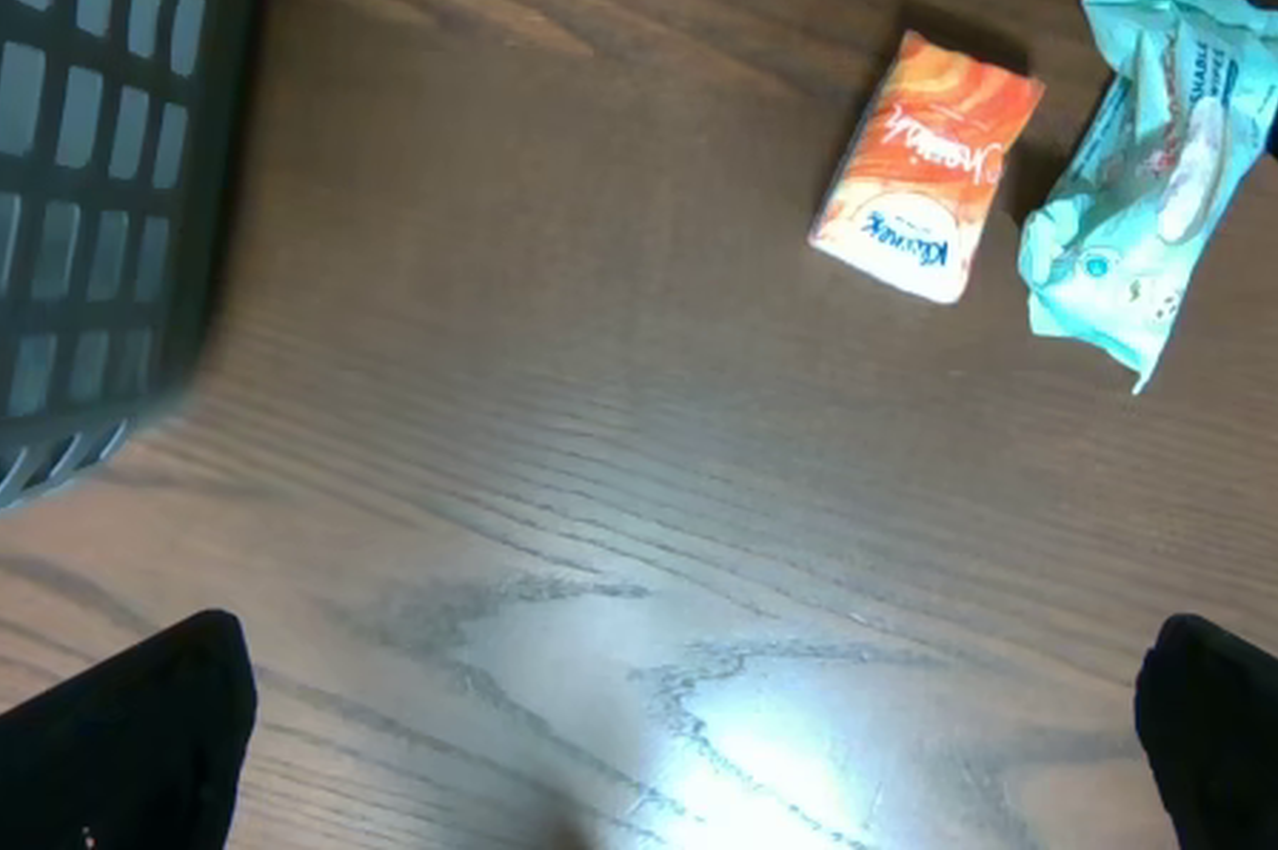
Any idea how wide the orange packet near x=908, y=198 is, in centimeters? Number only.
4.7
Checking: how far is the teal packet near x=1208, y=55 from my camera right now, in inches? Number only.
10.6
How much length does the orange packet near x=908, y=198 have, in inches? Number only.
2.9
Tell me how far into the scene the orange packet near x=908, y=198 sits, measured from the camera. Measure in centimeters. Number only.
28.7
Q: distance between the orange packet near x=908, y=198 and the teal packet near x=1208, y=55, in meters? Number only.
0.094
